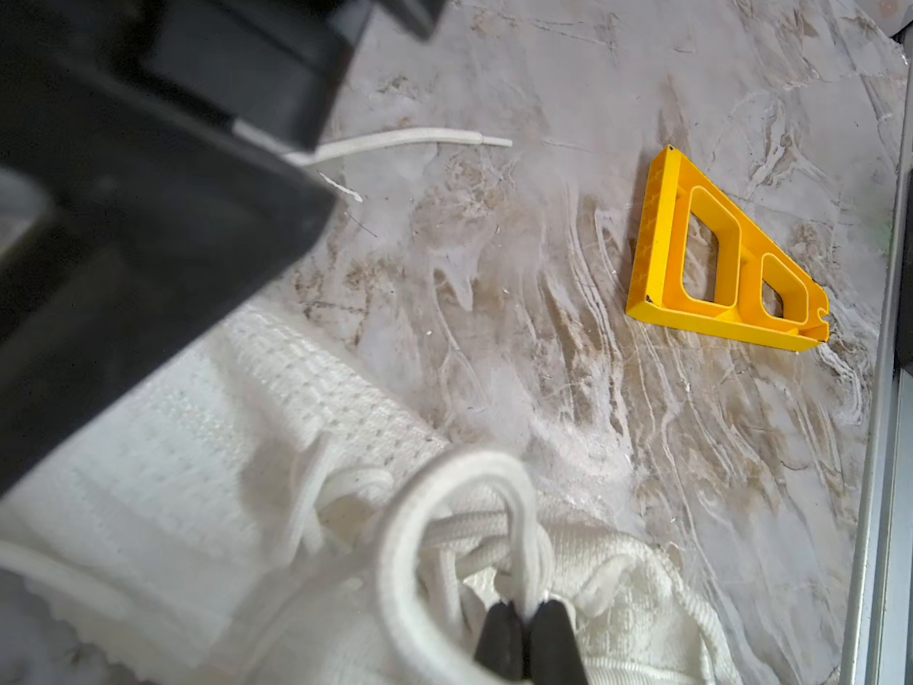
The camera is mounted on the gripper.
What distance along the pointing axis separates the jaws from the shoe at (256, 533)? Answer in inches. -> roughly 1.0 in
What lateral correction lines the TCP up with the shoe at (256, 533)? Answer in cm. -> 6.5 cm left
